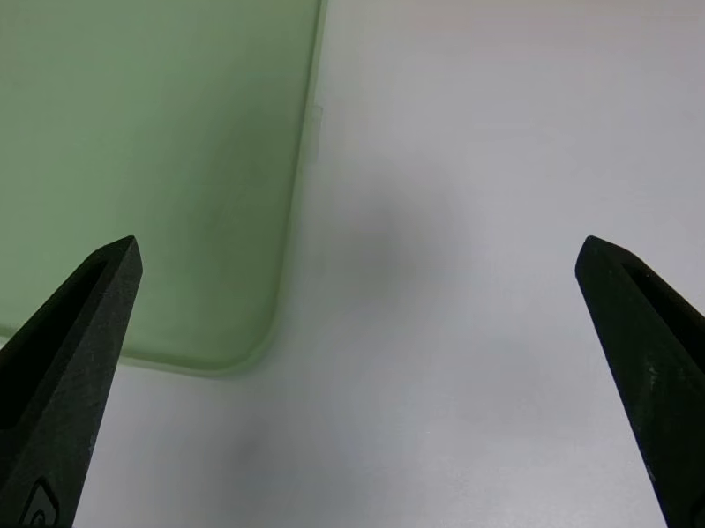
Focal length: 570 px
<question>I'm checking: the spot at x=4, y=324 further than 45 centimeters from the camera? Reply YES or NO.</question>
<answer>NO.</answer>
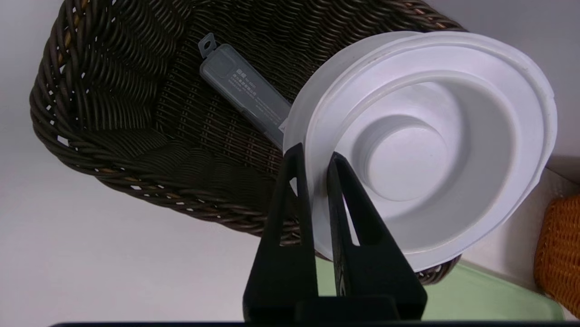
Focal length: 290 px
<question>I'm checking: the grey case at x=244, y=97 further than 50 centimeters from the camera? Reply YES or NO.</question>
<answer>NO.</answer>
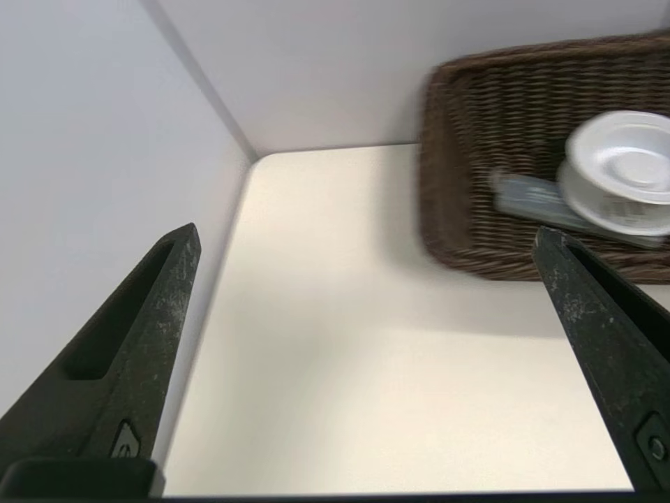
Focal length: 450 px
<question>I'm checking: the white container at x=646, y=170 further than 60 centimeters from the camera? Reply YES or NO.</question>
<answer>NO.</answer>
